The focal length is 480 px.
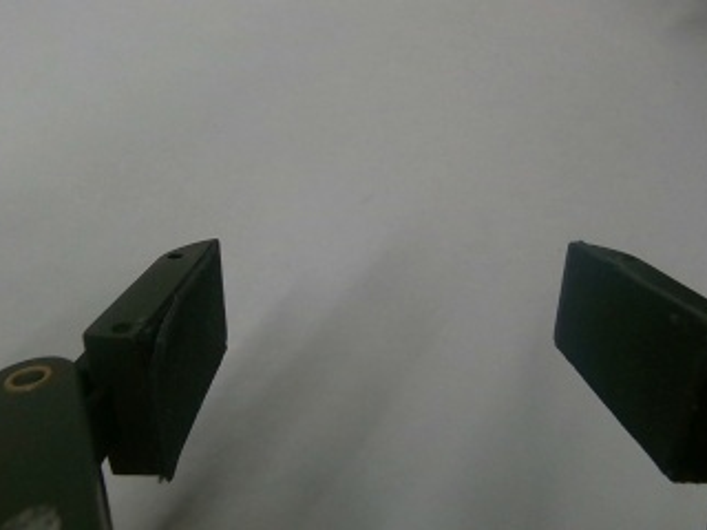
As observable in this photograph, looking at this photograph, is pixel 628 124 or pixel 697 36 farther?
pixel 697 36

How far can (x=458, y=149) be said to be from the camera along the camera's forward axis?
17.1 cm

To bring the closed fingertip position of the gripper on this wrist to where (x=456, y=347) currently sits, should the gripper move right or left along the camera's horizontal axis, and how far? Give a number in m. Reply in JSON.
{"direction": "right", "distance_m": 0.023}

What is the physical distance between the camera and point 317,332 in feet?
0.441

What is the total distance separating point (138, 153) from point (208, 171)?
22mm

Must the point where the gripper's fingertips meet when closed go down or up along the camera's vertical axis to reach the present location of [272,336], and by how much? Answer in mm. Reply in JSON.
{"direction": "down", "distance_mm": 18}

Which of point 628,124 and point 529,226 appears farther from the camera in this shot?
point 628,124

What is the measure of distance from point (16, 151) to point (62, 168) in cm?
1.5

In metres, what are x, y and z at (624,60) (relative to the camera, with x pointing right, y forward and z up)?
(0.117, 0.209, 0.089)

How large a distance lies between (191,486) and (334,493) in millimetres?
35

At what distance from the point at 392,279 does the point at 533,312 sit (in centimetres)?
4.6

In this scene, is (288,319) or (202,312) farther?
(288,319)

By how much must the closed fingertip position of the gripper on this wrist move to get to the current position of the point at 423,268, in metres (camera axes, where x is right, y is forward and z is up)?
(0.014, 0.037, 0.001)

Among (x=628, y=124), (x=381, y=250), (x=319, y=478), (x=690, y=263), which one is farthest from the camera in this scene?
(x=628, y=124)

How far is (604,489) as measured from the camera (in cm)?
13.1

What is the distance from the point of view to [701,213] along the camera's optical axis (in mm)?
181

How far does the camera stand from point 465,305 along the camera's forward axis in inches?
5.76

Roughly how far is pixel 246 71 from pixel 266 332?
9.5 centimetres

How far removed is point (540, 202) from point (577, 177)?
2.1cm

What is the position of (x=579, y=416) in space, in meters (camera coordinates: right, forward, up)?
(0.065, 0.139, -0.044)

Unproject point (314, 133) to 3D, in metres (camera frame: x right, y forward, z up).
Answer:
(-0.013, 0.162, 0.044)

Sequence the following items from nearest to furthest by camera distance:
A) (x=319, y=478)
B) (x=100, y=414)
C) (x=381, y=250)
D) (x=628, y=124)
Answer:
(x=100, y=414), (x=319, y=478), (x=381, y=250), (x=628, y=124)

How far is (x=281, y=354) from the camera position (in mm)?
130

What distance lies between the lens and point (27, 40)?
156 mm

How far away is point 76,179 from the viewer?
0.458 ft

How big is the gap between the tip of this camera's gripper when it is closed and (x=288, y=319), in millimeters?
37

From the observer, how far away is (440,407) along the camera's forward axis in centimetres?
13.2
